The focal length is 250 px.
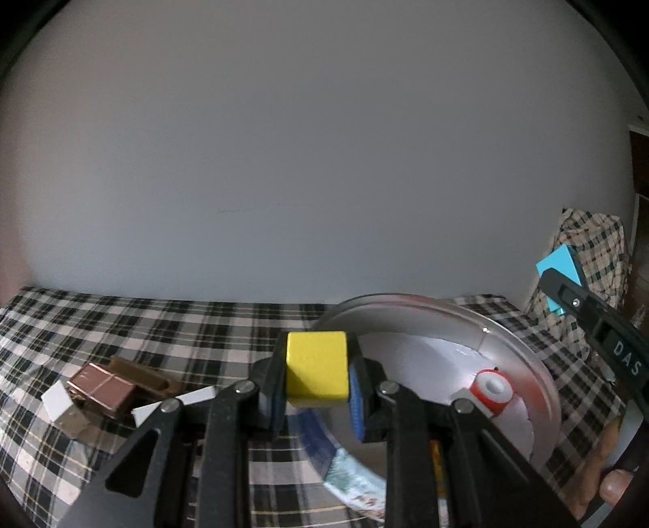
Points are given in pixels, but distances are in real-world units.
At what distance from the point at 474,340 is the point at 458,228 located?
218 millimetres

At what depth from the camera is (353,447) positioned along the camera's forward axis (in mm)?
149

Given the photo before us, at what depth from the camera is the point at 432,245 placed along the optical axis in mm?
403

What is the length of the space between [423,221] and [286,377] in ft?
1.211

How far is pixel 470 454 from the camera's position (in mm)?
46

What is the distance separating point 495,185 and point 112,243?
0.696 m

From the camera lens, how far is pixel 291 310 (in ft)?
1.234

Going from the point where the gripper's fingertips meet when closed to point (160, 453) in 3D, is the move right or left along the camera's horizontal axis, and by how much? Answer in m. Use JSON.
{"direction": "left", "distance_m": 0.043}

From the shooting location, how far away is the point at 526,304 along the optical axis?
555mm

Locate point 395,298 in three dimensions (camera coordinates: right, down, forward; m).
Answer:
(0.098, 0.025, 0.301)

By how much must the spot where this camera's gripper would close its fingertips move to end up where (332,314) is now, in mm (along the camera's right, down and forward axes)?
(16, 1, 119)

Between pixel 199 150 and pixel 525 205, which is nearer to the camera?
pixel 199 150

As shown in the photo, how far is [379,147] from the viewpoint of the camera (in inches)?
12.58

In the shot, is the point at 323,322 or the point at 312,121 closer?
the point at 323,322

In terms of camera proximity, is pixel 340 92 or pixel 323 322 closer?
pixel 323 322

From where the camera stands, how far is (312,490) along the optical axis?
0.133 m

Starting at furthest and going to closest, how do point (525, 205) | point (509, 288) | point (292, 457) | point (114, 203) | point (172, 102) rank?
1. point (509, 288)
2. point (525, 205)
3. point (114, 203)
4. point (172, 102)
5. point (292, 457)

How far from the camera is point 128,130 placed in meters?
0.235

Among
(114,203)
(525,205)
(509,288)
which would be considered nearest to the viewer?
(114,203)

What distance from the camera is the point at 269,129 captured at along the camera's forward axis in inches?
11.23

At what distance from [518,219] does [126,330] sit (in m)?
0.770

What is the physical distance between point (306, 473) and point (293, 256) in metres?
0.283

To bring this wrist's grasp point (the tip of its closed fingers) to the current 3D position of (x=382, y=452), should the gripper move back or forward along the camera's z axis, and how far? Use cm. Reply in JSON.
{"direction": "forward", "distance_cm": 1.9}

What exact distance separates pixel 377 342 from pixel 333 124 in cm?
29.7

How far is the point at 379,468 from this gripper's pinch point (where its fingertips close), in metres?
0.114

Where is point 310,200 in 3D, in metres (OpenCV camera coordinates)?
(-0.010, -0.109, 0.336)

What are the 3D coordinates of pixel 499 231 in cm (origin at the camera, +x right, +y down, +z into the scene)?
(39.4, -10.1, 42.5)
